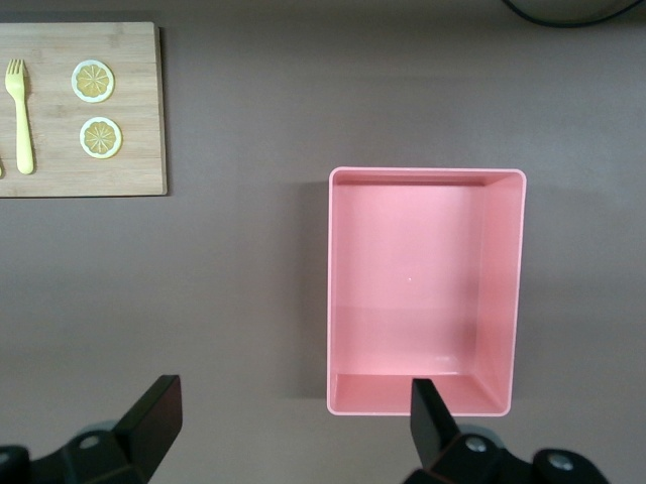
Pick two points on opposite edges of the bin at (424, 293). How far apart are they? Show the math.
Actual span ≈ 26.0 cm
Edges: (328, 290), (518, 293)
Apparent span = √((518 - 328)² + (293 - 290)²) = 190 px
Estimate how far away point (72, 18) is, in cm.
55.2
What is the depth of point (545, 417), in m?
0.615
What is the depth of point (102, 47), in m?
0.546
